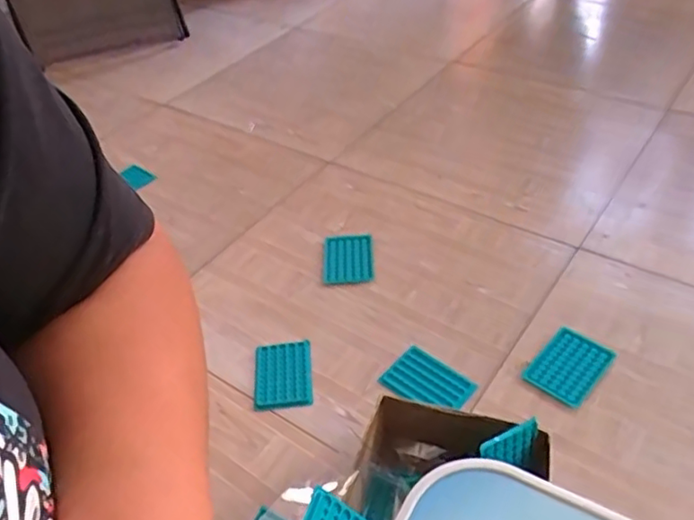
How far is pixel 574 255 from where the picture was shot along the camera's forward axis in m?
1.220

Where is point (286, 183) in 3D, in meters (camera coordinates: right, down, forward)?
(-0.135, -0.172, 1.362)

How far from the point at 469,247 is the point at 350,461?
0.519 meters

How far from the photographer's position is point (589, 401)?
94.6 centimetres

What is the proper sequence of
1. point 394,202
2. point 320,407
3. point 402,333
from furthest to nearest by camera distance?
point 394,202 → point 402,333 → point 320,407

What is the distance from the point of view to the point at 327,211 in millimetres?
1282

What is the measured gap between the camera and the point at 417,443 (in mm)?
821

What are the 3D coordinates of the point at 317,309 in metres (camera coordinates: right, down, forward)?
(-0.054, 0.091, 1.116)

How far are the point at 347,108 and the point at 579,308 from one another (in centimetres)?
88.8

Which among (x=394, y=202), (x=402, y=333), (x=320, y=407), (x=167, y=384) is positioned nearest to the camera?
(x=167, y=384)

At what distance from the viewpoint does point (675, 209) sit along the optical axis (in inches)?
50.89

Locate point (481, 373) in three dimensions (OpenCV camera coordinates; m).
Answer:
(0.222, 0.187, 1.000)

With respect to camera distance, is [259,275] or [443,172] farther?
[443,172]

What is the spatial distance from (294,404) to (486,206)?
2.066 feet

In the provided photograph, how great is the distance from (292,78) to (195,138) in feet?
1.394

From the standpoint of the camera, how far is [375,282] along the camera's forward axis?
114.1cm

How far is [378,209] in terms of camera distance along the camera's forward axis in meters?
1.319

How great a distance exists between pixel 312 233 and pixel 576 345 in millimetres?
542

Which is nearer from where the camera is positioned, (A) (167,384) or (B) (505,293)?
(A) (167,384)

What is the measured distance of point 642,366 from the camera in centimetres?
96.5

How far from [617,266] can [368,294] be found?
19.39 inches

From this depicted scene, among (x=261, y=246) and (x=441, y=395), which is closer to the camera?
(x=441, y=395)

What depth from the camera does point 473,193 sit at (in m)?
1.363
